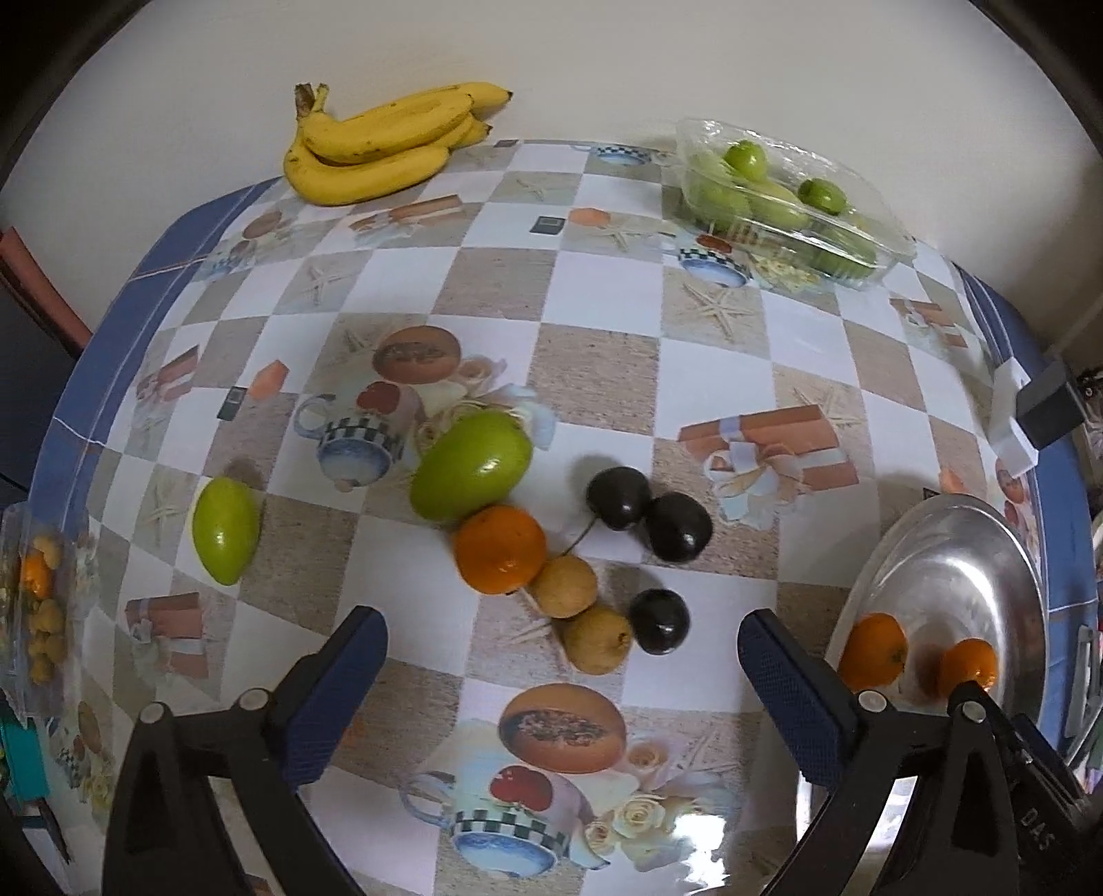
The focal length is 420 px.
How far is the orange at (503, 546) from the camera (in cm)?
15.8
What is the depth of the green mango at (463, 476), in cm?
17.1
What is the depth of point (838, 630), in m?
0.135
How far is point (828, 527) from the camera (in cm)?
18.1
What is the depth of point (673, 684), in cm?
16.1
